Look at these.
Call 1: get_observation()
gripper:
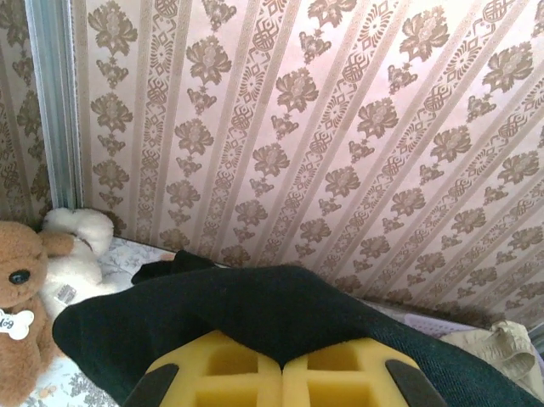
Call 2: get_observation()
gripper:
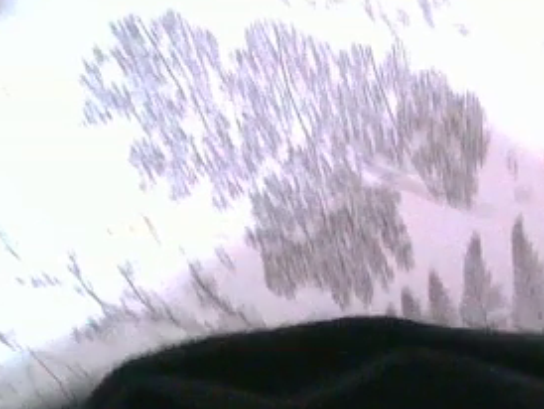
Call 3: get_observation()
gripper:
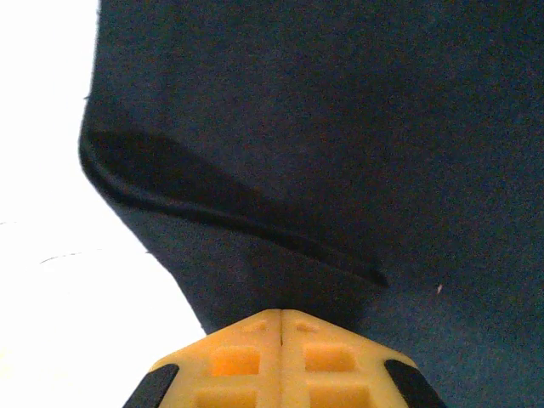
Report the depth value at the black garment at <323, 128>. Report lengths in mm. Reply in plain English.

It's 85 millimeters away.

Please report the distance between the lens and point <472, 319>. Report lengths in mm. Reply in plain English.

About 89 millimeters from the camera.

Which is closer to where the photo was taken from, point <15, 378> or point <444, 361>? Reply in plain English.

Point <444, 361>.

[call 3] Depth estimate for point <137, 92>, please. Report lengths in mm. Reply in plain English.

It's about 93 millimeters away.

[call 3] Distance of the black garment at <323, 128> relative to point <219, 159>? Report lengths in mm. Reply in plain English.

approx 30 millimeters

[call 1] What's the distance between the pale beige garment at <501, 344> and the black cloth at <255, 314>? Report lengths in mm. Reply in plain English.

850 millimeters

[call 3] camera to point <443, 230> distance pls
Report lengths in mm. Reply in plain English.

It's about 86 millimeters away.

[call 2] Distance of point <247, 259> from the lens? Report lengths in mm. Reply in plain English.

283 millimeters, roughly.

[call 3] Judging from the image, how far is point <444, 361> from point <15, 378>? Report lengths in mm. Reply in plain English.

Around 167 millimeters.

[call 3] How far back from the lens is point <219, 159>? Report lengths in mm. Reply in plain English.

Around 92 millimeters.

